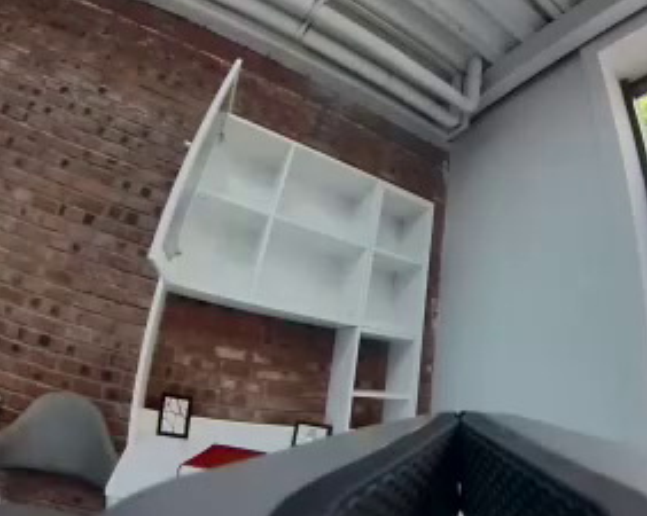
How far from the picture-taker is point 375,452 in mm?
82

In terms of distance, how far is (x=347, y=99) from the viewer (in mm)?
1938

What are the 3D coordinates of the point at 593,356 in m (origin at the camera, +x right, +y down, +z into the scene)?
(0.925, 0.377, 0.951)

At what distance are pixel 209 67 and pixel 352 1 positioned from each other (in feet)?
2.664

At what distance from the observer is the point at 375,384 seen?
1637 millimetres

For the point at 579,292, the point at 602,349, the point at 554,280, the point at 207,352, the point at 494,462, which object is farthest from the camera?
the point at 207,352

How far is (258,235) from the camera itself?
1473 millimetres

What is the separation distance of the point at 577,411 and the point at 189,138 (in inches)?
76.00

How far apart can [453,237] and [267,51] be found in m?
1.456

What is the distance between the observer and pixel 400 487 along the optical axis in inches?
2.98

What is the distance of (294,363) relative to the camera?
1.530 meters

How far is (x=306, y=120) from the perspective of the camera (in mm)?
1810

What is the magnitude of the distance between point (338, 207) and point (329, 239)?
0.930 ft

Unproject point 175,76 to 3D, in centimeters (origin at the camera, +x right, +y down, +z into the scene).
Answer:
(-73.1, -81.0, 158.4)

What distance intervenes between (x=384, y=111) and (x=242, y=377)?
1611 mm

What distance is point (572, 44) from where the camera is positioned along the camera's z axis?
123.2 cm

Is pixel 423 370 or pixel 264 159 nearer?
pixel 264 159

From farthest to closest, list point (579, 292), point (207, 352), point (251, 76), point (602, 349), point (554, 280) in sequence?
point (251, 76)
point (207, 352)
point (554, 280)
point (579, 292)
point (602, 349)

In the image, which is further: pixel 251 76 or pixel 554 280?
pixel 251 76

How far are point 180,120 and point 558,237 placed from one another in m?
1.738

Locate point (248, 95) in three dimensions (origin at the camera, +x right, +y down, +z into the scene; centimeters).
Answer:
(-40.2, -78.8, 171.5)

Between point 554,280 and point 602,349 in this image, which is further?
point 554,280

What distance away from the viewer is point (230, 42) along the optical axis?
1.724m
